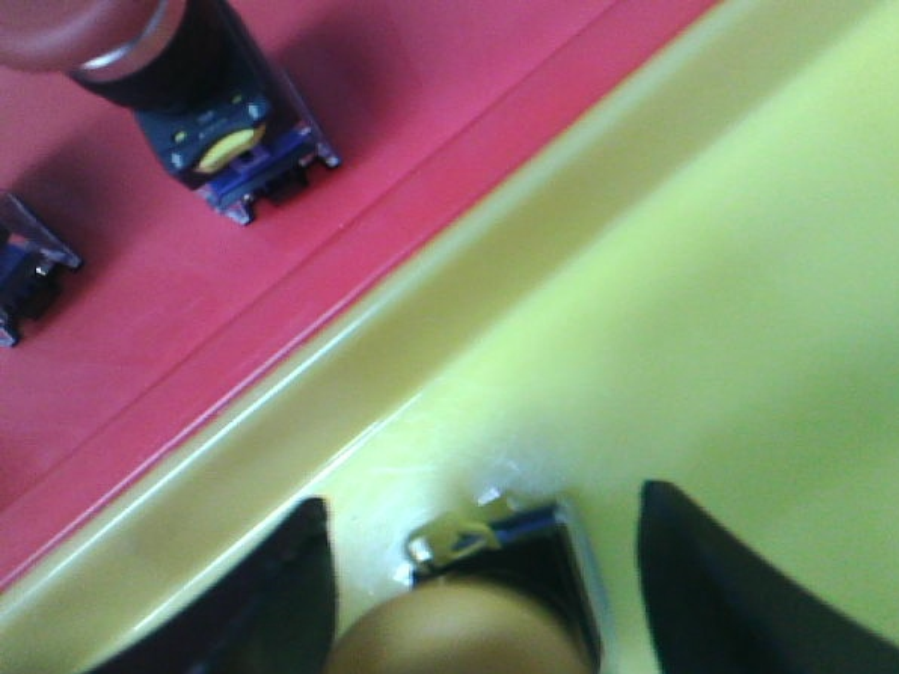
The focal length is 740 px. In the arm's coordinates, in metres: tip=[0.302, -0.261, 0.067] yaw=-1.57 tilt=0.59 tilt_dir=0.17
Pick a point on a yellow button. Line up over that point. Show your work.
Yellow button: pixel (239, 142)
Going straight down, the gripper lands at: (520, 538)
Gap right in the image ≈ -0.052 m
Gap up in the image ≈ 0.081 m
Image right, in the arm's axes = (cos(yaw), sin(yaw)) = (cos(-1.57), sin(-1.57)) = (0.001, -1.000)
Image up, in the arm's axes = (-sin(yaw), cos(yaw)) = (1.000, 0.001)
Move = gap right × image right + gap up × image up = -0.052 × (0.001, -1.000) + 0.081 × (1.000, 0.001) = (0.081, 0.052) m
New position = tip + move = (0.302, -0.261) + (0.081, 0.052) = (0.383, -0.209) m
Length of the move = √(0.081² + 0.052²) = 0.096 m
Lined up before the move (within 0.02 m)? 0.096 ≥ 0.02, so no
